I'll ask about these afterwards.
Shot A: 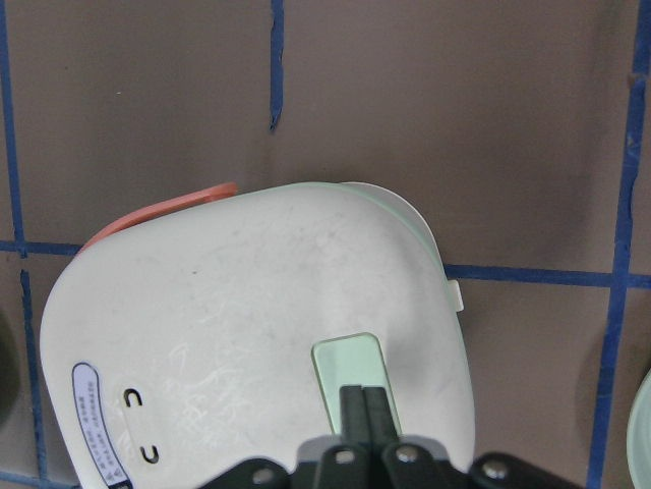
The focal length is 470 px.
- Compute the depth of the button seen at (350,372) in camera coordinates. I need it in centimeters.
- Approximately 17.3 centimetres.
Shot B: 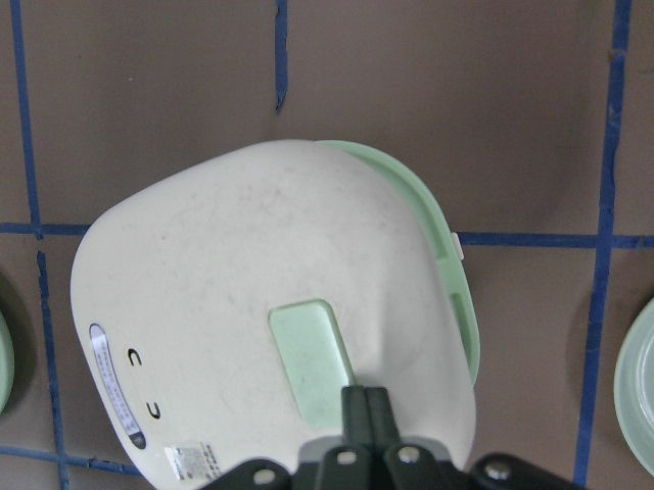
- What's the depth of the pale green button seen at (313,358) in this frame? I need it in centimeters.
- About 18.5 centimetres.
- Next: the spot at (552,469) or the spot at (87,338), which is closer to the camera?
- I'd say the spot at (87,338).
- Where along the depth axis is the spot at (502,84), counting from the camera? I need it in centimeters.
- Roughly 34.4 centimetres.
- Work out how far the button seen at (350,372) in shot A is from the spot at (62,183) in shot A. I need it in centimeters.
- About 34.6 centimetres.
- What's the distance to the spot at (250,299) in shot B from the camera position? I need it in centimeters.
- Approximately 19.7 centimetres.
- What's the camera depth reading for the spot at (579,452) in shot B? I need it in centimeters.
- I'd estimate 37.5 centimetres.
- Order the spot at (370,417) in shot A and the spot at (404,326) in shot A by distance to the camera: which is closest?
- The spot at (370,417) in shot A, by the look of it.
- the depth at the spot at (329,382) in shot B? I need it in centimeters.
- The depth is 18.3 centimetres.
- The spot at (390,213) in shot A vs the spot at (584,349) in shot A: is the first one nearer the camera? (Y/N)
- Y
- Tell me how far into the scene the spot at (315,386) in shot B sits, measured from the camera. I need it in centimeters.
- Maybe 18.7 centimetres.
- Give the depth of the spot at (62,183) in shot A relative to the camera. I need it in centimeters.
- About 40.4 centimetres from the camera.
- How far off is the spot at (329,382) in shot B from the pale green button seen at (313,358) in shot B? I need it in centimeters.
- Best guess: 1.1 centimetres.
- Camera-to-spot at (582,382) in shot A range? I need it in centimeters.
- About 33.5 centimetres.
